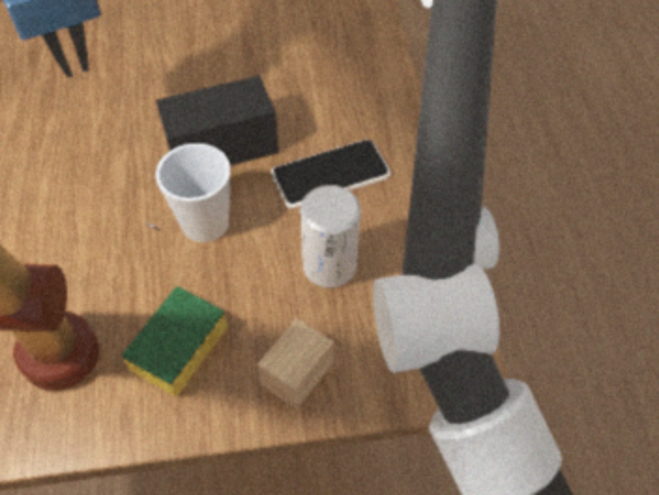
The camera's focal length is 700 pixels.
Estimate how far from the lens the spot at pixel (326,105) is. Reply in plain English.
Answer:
The spot at pixel (326,105) sits about 1028 millimetres away.
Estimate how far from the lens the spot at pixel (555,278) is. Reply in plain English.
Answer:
The spot at pixel (555,278) sits about 1706 millimetres away.
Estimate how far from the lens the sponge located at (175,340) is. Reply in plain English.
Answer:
The sponge located at (175,340) sits about 770 millimetres away.
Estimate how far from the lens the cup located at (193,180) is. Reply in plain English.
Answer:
The cup located at (193,180) sits about 886 millimetres away.
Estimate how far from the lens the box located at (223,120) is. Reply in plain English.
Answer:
The box located at (223,120) sits about 898 millimetres away.
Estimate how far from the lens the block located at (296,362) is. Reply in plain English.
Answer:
The block located at (296,362) sits about 740 millimetres away.
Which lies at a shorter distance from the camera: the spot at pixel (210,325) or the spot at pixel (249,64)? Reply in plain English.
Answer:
The spot at pixel (210,325) is nearer.
